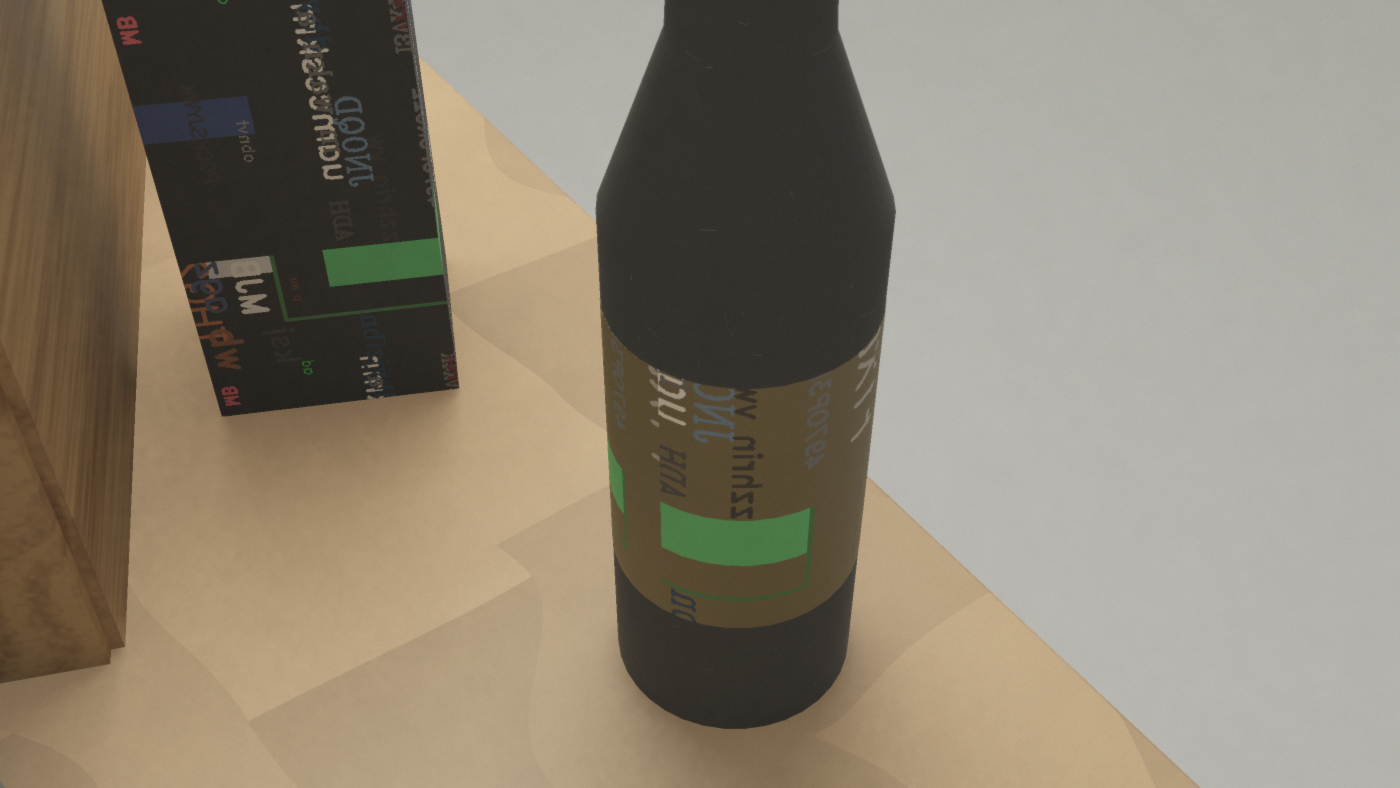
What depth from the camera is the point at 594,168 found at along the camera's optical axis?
5.605ft

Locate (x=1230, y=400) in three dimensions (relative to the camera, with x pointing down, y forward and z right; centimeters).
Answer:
(0.6, 144.2, 49.2)

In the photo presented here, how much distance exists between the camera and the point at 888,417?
4.671 ft

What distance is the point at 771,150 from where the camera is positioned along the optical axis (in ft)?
0.913

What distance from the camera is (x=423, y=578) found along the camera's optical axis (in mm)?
419

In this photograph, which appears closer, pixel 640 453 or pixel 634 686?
pixel 640 453

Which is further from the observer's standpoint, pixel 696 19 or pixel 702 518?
pixel 702 518

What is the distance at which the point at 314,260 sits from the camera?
430 millimetres

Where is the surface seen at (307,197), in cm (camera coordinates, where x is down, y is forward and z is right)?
(-5.3, 41.6, -10.5)

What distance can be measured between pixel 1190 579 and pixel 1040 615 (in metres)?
0.136

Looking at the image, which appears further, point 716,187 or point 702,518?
point 702,518

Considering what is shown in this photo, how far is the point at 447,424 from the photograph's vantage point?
46.2 centimetres

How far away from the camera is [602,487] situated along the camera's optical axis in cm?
44.3

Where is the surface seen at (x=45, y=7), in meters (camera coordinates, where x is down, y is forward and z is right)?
(-0.106, 0.428, -0.180)

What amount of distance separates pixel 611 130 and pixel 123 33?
4.607 feet

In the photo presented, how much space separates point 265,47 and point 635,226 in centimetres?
14.2

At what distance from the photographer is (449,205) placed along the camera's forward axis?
54.1 centimetres

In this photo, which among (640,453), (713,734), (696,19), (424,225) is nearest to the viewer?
(696,19)

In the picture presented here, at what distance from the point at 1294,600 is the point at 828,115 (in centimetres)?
111.3

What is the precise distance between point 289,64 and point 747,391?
0.530ft

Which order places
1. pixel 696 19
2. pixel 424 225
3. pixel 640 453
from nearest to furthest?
pixel 696 19 < pixel 640 453 < pixel 424 225

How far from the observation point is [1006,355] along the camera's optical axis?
148.6 centimetres

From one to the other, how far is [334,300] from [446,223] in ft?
0.326
